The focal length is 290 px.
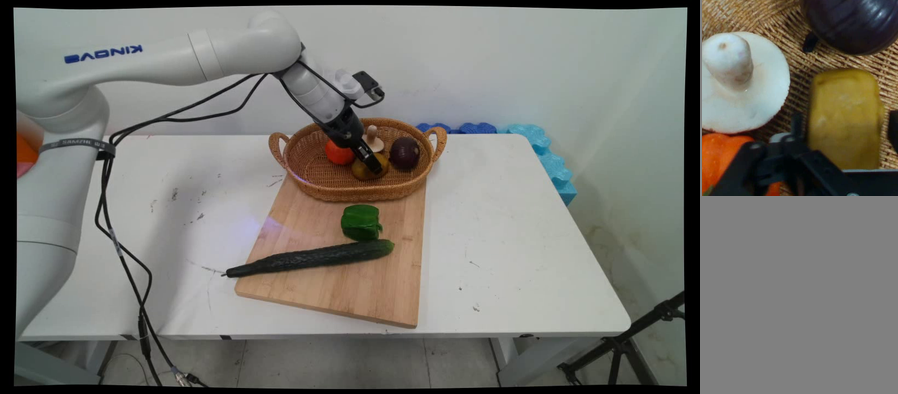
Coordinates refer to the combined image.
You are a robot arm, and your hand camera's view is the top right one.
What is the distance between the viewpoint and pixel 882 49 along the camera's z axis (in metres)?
0.20

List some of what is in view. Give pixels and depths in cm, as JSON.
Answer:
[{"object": "potato", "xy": [844, 114], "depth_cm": 18.2}, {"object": "dark purple onion", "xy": [856, 11], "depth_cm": 17.7}, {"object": "white mushroom", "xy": [732, 83], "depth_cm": 18.0}]

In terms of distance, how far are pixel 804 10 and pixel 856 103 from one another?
75mm

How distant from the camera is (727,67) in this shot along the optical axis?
0.16 m

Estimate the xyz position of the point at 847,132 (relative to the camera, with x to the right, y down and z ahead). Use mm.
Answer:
(30, 22, 183)

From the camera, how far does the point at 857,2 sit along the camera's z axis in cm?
17.5

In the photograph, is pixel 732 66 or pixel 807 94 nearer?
pixel 732 66

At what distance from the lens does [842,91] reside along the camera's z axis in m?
0.19

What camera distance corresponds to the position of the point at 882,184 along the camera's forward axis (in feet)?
0.36

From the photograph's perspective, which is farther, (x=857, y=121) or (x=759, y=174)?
(x=857, y=121)

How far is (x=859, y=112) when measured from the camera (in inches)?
7.21

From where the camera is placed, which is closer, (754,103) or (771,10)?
(754,103)

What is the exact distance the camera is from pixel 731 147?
18.3cm

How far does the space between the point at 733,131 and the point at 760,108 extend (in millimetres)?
24

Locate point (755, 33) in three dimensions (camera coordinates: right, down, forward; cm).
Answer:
(-3.9, -5.6, 24.7)

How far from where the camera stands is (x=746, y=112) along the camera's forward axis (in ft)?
0.65
